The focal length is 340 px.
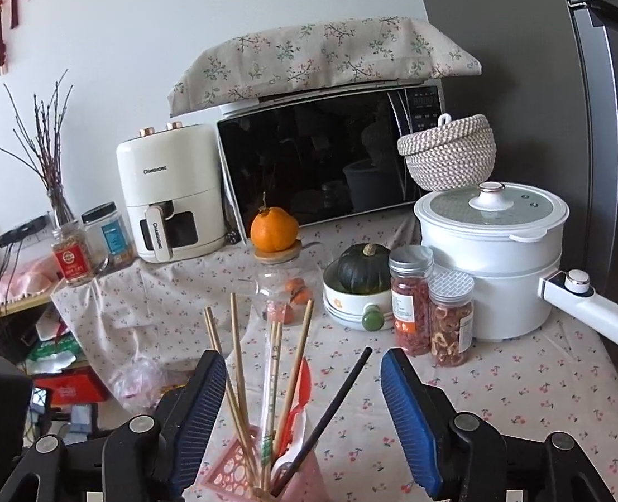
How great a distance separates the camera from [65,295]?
68.9cm

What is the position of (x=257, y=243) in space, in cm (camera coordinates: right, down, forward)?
(-8.4, -1.2, 55.8)

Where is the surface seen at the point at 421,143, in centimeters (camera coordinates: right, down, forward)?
(17.0, -16.4, 48.6)

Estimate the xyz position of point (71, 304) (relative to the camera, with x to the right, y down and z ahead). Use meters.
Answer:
(-0.586, 0.123, 0.694)

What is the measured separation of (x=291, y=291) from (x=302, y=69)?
39.8 centimetres

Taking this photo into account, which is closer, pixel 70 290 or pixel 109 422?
pixel 70 290

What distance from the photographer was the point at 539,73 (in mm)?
494

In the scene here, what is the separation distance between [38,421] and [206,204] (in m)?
0.828

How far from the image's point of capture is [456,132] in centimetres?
45.5

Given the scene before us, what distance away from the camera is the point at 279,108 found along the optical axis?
590 millimetres

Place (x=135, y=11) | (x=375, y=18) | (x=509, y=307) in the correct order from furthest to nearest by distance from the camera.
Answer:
(x=135, y=11)
(x=375, y=18)
(x=509, y=307)

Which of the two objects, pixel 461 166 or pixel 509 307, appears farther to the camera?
pixel 461 166

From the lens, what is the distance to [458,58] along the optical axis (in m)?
0.535

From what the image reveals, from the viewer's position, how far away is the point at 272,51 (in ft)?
1.762

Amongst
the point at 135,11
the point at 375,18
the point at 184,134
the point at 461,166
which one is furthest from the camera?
the point at 135,11

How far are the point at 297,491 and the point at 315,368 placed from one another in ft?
0.828

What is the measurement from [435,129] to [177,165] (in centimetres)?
49.9

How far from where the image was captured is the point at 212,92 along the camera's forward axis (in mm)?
526

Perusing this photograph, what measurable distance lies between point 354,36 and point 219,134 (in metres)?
0.310

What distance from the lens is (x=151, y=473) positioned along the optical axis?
0.195ft

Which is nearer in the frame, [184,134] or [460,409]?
[460,409]

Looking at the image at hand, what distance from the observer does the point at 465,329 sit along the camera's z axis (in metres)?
0.388

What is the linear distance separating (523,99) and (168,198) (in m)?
0.776
